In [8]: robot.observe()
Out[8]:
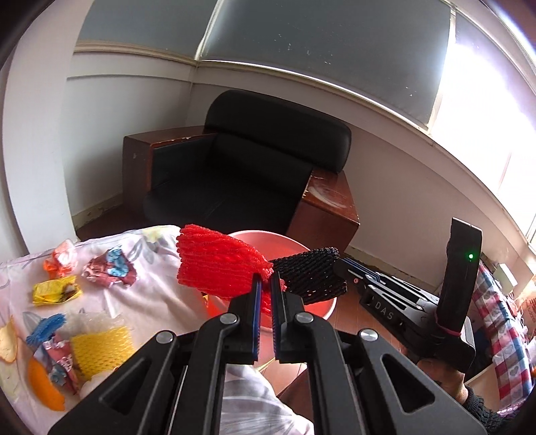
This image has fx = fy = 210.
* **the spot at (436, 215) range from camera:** 102.8 cm
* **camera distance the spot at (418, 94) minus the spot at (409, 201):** -32.3 cm
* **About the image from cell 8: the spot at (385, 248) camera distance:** 128.0 cm
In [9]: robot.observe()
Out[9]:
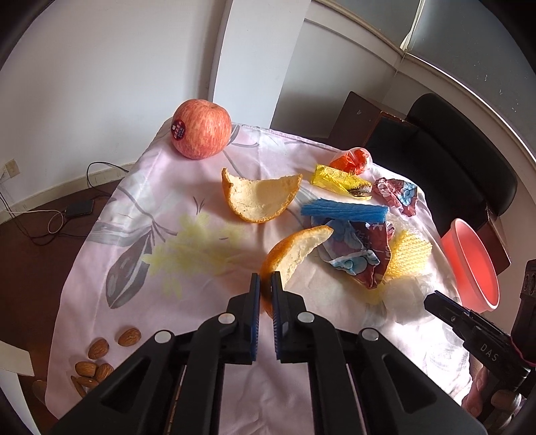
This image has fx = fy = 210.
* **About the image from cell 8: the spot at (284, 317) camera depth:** 8.2 cm
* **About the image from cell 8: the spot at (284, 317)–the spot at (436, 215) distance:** 147.7 cm
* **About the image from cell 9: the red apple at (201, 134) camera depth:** 21.6 cm
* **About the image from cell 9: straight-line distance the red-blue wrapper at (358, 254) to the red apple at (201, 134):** 21.9 cm
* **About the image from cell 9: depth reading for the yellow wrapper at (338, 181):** 27.0 cm
